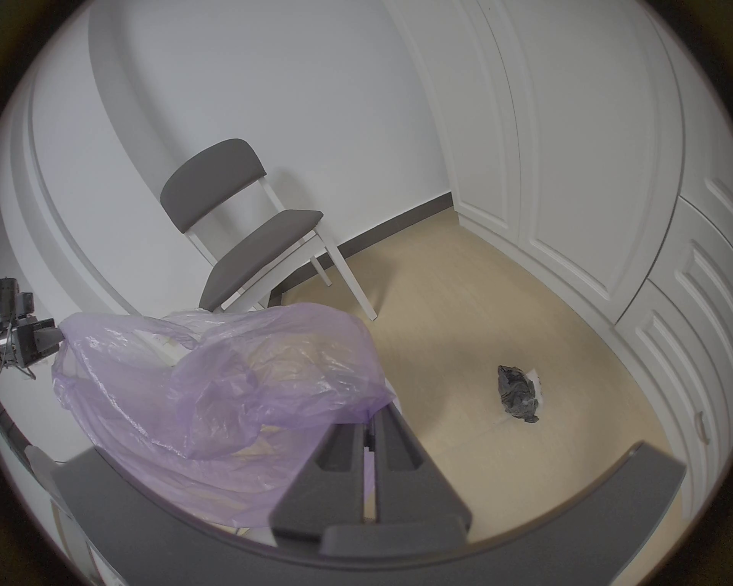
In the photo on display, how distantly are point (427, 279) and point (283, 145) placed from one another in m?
0.851

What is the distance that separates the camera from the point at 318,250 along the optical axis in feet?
1.676

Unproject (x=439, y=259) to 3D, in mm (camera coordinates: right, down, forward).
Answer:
(319, -144, 819)

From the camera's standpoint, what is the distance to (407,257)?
91.6 cm

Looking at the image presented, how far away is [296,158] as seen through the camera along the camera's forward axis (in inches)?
29.57

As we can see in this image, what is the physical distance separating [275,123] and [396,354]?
1.037 metres

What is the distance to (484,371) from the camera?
1.514 feet

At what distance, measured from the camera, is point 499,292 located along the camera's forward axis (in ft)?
1.955

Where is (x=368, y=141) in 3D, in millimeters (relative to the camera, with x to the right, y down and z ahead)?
(9, -702, 779)

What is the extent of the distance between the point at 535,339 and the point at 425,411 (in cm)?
37.2

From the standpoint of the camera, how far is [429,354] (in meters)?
0.564

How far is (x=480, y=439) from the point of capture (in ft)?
1.171

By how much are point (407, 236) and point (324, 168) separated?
1.793 ft

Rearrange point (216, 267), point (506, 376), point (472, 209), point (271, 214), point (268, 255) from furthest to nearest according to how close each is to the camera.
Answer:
point (271, 214) → point (472, 209) → point (216, 267) → point (268, 255) → point (506, 376)

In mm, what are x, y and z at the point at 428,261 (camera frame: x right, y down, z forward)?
(275, -139, 839)

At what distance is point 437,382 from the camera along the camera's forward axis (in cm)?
49.6

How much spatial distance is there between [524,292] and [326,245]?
0.649 metres

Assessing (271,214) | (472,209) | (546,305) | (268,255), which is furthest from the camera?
(271,214)

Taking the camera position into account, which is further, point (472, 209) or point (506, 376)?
point (472, 209)

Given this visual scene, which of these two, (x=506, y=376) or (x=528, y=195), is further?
(x=528, y=195)

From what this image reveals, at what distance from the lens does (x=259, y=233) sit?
0.584 m

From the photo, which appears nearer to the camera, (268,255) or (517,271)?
(268,255)

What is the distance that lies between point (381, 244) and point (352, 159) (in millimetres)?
467
